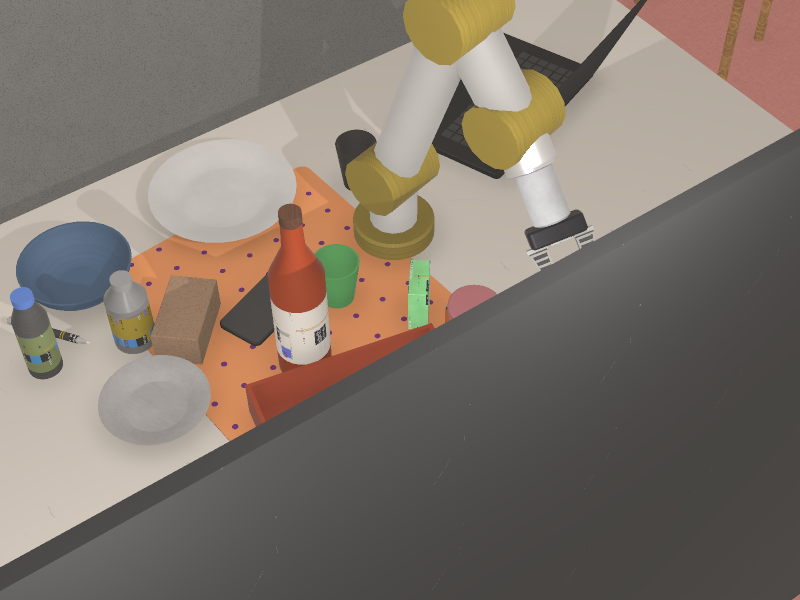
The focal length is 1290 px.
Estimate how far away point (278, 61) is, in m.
2.307
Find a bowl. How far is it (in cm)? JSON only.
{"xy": [72, 264], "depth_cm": 197.2}
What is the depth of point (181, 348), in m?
1.825
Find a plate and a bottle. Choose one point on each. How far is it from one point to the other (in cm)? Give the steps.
Plate: at (154, 400), depth ≈ 180.2 cm
Bottle: at (35, 335), depth ≈ 176.6 cm
Difference across the image ≈ 18.1 cm
Depth difference = 180.2 − 176.6 = 3.6 cm
Distance = √(difference across the image² + depth difference²) = √(18.1² + 3.6²) = 18.5 cm
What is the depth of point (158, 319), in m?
1.832
